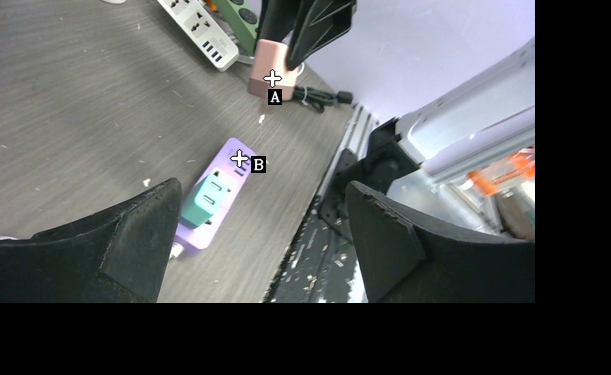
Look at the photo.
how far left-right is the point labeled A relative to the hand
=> 0.3 inches to the right.
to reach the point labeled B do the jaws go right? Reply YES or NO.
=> NO.
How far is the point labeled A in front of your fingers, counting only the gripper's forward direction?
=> 4.1 inches.
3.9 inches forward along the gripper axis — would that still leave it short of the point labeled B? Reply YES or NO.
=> YES.
